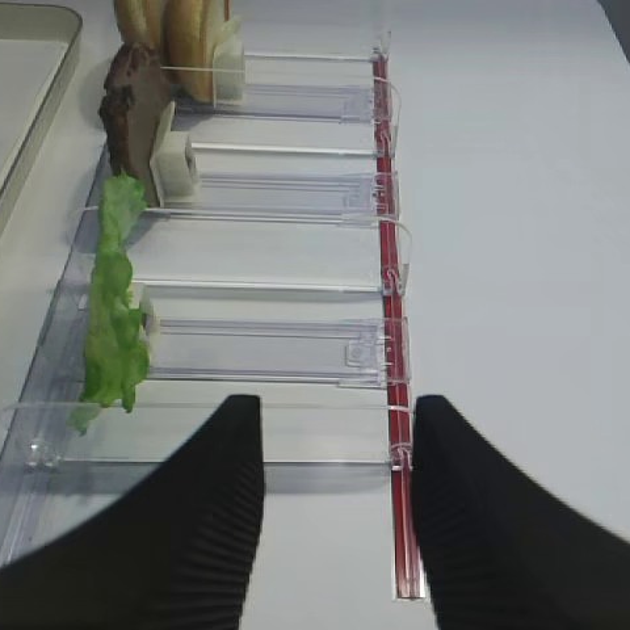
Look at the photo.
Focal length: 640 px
Should the hand be moved left or right to match up with the red strip @ (407, 557)?

right

Please tell me the depth of the red strip @ (407, 557) as seen from the camera.

27.7 cm

To center the gripper's aim on the red strip @ (407, 557), which vertical direction in the camera picture?

down

